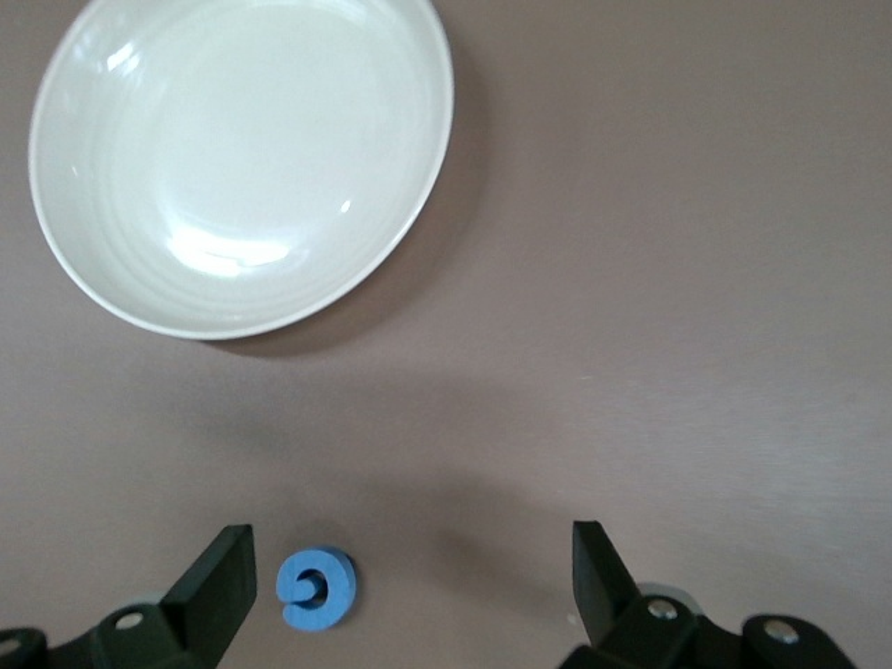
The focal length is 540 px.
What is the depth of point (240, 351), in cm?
25.2
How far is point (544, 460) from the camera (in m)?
0.224
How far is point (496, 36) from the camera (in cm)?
25.8
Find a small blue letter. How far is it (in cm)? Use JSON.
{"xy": [315, 590], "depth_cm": 22.3}
